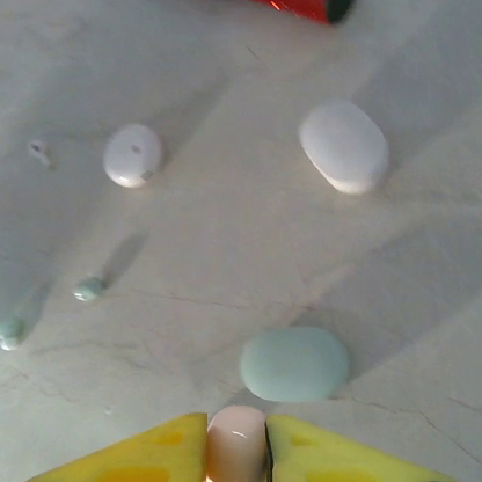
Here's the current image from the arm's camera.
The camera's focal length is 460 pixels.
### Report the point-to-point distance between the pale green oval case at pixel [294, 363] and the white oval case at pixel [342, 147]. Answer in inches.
Approx. 5.0 inches.

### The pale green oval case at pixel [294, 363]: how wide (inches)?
Approx. 1.6 inches.

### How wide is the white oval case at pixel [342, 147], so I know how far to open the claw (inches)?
Approx. 1.6 inches.

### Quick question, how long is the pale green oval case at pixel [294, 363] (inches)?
Approx. 2.4 inches.

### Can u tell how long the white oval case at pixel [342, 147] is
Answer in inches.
Approx. 2.4 inches.

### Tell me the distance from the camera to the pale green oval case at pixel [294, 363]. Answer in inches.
Approx. 9.7 inches.

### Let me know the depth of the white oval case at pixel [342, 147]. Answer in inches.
Approx. 10.4 inches.

